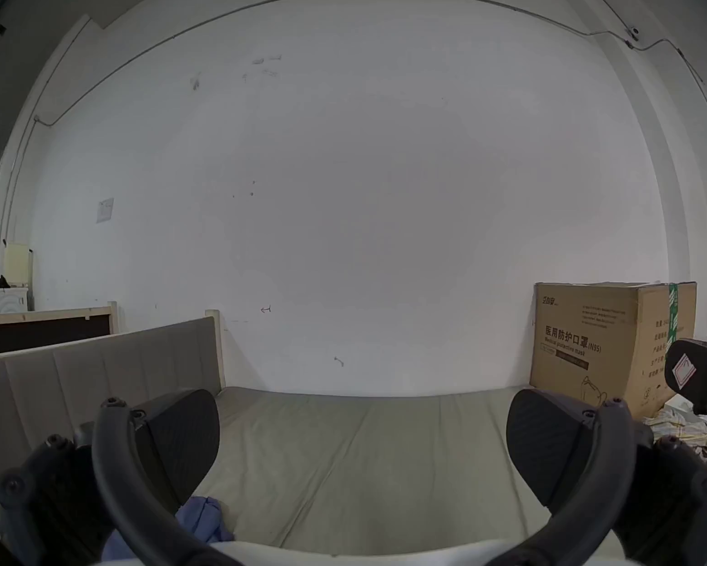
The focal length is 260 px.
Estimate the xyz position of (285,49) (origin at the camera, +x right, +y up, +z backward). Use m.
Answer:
(-0.438, 1.427, -1.124)

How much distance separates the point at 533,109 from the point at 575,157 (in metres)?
0.359

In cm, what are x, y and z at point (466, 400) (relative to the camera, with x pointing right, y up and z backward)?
(47.9, -51.2, -97.1)

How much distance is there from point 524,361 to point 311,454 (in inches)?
40.92

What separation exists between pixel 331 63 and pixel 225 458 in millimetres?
1844

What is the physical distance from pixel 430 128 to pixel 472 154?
24.2 centimetres

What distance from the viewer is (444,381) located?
1083 mm

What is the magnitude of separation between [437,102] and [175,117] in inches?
63.02

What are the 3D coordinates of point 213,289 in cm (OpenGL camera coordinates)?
(-69.5, -3.7, -116.5)

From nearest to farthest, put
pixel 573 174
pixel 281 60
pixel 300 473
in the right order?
pixel 300 473 → pixel 573 174 → pixel 281 60

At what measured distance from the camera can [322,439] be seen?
75.2 cm

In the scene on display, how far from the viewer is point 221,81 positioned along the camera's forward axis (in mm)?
1156

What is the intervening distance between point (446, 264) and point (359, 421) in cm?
74.0

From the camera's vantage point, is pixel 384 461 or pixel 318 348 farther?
pixel 318 348

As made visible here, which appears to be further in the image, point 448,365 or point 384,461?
point 448,365

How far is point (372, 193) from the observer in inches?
43.33

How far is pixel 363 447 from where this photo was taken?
0.710 m

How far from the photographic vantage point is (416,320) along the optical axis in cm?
109.4

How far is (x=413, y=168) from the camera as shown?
108.1 cm

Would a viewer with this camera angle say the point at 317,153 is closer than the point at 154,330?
No

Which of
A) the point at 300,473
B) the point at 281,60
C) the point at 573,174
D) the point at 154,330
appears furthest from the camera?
the point at 281,60

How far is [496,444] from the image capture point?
0.630 m

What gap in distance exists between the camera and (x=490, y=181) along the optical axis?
1045mm
